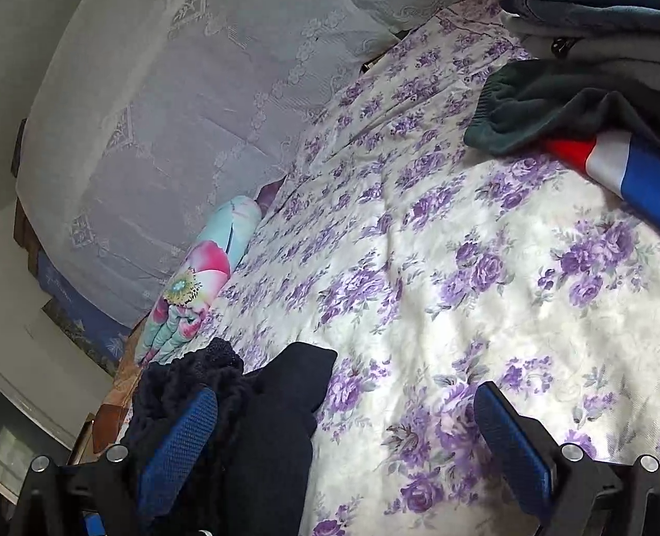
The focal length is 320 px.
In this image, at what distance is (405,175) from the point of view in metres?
0.35

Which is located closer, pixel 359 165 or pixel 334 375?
pixel 334 375

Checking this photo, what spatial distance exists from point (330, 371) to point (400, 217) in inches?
6.27

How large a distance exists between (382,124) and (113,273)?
111.8cm

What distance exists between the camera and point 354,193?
446mm

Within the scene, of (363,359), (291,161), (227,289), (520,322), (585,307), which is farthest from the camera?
(291,161)

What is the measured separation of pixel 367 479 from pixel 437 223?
0.592 feet

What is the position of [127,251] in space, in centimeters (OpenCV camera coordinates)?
(-75.2, -7.5, 101.1)

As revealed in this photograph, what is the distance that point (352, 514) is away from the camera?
0.361 feet

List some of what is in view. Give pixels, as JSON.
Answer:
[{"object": "pants", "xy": [241, 436]}]

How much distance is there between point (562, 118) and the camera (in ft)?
0.49

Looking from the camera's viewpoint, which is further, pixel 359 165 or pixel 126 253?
pixel 126 253

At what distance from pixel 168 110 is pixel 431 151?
2.591ft

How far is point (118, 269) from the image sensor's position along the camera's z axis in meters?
1.05

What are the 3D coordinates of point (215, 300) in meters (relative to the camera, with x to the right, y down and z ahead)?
(-0.236, 0.064, 0.627)

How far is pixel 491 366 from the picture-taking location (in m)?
0.12

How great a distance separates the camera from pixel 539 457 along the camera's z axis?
0.06 meters

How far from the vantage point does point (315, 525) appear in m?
0.11
